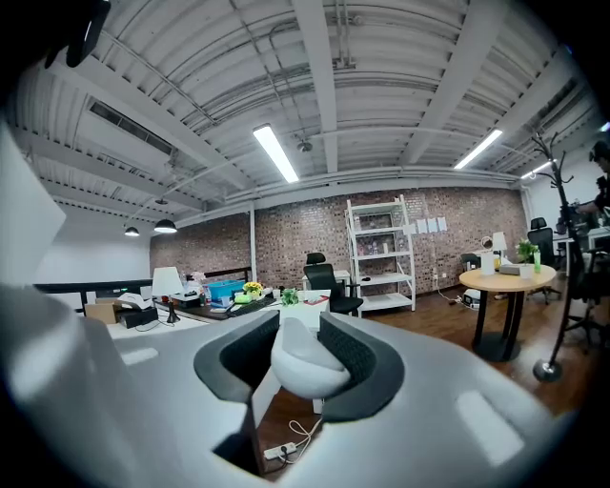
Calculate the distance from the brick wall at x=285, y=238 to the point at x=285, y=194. Straight line: 1.05 m.
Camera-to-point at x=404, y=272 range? Depth: 2.59 m.
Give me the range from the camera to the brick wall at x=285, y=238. 3.28 m.
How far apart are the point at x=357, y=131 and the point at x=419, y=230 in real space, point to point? Estimated: 2.44 m.
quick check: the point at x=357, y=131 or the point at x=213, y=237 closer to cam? The point at x=357, y=131.
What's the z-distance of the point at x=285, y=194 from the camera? The depth is 3.33 m.
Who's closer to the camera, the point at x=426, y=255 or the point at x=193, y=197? The point at x=426, y=255 is in front.
